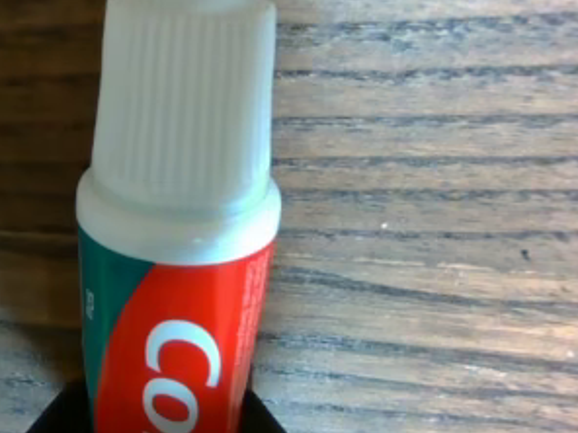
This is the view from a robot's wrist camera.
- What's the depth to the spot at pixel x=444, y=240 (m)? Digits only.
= 0.090
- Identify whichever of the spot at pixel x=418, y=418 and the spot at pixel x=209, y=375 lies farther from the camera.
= spot at pixel x=418, y=418
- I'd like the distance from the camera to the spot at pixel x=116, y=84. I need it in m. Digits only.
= 0.061
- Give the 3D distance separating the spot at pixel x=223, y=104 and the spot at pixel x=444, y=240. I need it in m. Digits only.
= 0.042
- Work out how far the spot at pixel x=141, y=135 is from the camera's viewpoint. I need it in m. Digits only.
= 0.060
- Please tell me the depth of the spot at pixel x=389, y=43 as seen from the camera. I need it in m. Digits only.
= 0.077
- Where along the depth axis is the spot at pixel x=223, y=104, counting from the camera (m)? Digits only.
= 0.061
